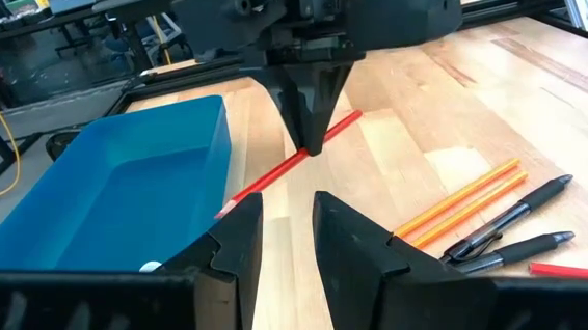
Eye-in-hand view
<question>In a mirrored, selfie-style preview of this shot, which way from the red pencil near x=295, y=159 is the pen near x=538, y=197: right or left?</question>
<answer>Left.</answer>
<question>Which has fewer pixel columns between it and the image's left edge: the red pencil near x=295, y=159 or the orange pencil near x=515, y=181?</question>
<answer>The red pencil.</answer>
<question>I want to add a text label beside the orange pencil near x=515, y=181 on its side facing the gripper. Should it go to the left or right of the orange pencil near x=515, y=181?</question>
<answer>Left.</answer>
<question>Hit the blue bin near x=123, y=202 sideways toward the farthest side edge of the frame. Which way is that, right or left?</question>
<answer>Right.</answer>
